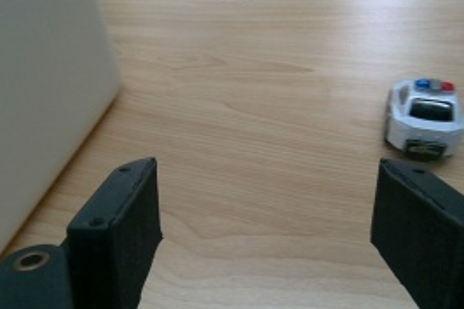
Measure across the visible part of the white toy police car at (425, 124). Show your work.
Actual size ≈ 4.6 cm
Edges: (425, 79), (425, 159)
Size in pixels = 159 - 79 = 80 px
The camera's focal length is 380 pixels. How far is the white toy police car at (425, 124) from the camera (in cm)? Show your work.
Depth = focal length × actual size / size in pixels = 380 × 4.6 / 80 = 21.8 cm
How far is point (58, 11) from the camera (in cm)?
21.4
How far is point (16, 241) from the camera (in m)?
0.22
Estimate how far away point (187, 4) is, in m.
0.39
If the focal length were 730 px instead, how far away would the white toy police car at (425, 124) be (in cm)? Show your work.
Depth = focal length × actual size / size in pixels = 730 × 4.6 / 80 = 42.0 cm
